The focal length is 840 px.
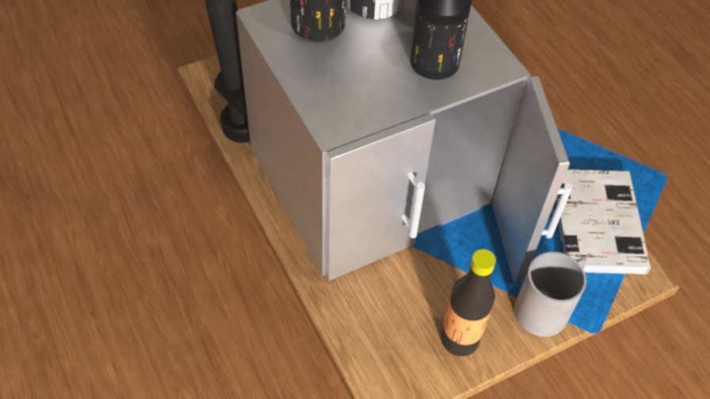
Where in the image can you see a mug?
(555, 284)

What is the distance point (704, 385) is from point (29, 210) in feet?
5.494

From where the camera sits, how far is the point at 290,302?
1984mm

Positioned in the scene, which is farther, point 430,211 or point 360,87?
point 430,211

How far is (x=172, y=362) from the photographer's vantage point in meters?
1.886

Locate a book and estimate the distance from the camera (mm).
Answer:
(603, 222), 1377 mm

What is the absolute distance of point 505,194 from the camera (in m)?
1.329

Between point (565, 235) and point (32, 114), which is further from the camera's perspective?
point (32, 114)

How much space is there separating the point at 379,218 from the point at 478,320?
0.209 metres

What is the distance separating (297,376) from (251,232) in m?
0.405

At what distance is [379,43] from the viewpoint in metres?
1.189

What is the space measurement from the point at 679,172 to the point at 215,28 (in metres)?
1.471

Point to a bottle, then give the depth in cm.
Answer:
(469,306), 113.8 cm

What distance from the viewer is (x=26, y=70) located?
2.390 meters

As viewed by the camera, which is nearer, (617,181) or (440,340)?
(440,340)

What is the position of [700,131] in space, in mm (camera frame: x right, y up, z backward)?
(965, 192, -2337)

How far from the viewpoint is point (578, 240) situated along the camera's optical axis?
1355 mm

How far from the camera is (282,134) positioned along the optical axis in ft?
4.025

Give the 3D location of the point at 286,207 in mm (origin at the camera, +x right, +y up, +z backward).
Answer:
(-113, -14, -1384)

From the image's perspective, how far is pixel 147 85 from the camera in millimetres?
2371
